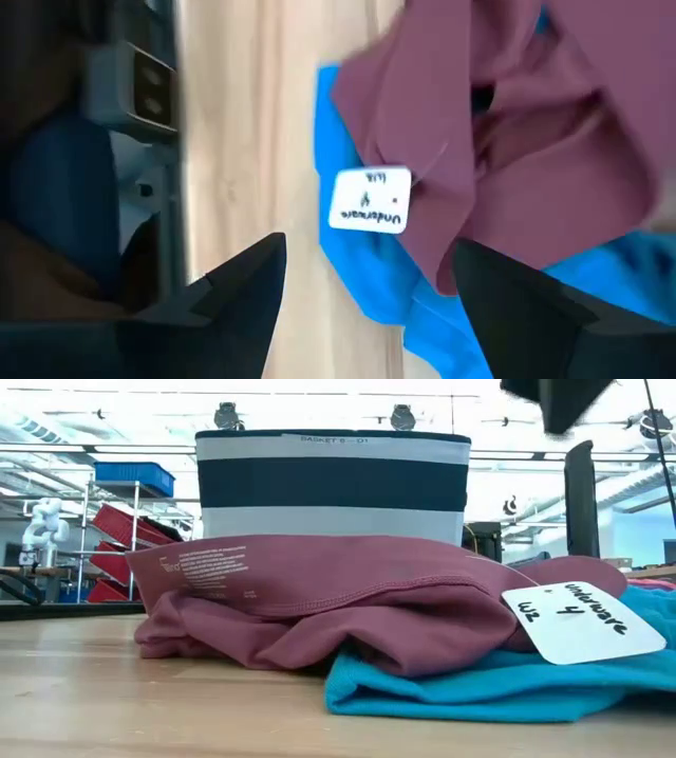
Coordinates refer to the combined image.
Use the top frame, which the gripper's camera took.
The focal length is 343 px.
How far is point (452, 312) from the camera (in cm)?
17.6
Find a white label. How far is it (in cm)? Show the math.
Pixel: (369, 199)
Edge pixels: (368, 230), (374, 166)
Size in the image = sqrt((374 - 368)^2 + (230 - 166)^2) = 64 px
Real size ≈ 3.5 cm
Distance = focal length * real size / size in the image = 343 * 3.5 / 64 = 18.8 cm
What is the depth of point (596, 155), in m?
0.158
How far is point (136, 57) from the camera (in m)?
0.199
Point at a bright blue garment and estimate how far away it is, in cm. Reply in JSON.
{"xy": [369, 285], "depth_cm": 20.1}
